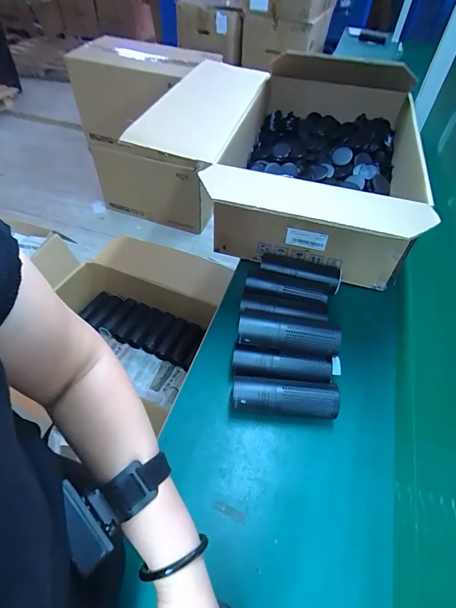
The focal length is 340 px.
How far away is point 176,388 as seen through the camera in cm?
113.2

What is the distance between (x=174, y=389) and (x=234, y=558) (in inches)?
28.88

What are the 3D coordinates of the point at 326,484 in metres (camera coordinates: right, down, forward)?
(0.140, 0.257, 0.484)

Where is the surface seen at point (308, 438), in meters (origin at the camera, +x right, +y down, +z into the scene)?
(0.125, 0.209, 0.527)

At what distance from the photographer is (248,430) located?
53.8 centimetres

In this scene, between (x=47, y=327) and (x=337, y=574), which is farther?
(x=337, y=574)

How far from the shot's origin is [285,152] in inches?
37.85

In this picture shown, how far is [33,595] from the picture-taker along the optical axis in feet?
0.572

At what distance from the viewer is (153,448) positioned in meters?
0.312

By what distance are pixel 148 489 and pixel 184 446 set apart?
0.765 ft

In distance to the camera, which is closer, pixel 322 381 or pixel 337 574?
pixel 337 574

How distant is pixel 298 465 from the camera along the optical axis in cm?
50.1

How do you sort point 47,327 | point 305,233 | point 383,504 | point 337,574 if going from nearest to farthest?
point 47,327 < point 337,574 < point 383,504 < point 305,233

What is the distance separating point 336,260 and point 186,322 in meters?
0.685

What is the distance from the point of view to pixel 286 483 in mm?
485

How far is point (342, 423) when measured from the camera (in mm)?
538

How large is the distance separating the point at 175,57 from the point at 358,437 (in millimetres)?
1776

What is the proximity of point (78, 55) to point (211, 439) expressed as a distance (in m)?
2.127

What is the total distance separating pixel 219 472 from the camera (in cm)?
49.2

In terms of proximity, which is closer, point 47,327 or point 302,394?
point 47,327

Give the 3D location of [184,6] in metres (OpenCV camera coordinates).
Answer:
(-0.259, -1.759, 2.006)

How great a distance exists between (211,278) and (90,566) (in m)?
0.980

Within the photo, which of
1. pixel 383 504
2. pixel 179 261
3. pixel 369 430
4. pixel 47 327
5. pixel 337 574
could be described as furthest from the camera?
pixel 179 261
